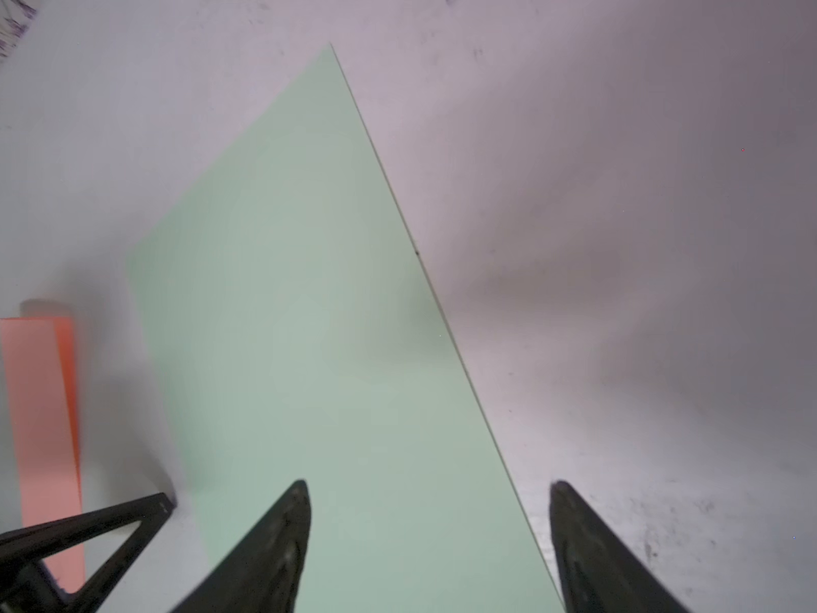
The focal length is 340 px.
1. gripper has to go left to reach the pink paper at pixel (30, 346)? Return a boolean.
True
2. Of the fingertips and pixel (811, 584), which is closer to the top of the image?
The fingertips
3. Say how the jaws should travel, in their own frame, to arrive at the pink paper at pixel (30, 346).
34.7 centimeters to the left; 7.7 centimeters down; 18.8 centimeters forward
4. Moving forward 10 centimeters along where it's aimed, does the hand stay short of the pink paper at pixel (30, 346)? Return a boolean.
True
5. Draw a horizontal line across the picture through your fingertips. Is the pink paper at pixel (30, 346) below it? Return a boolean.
False
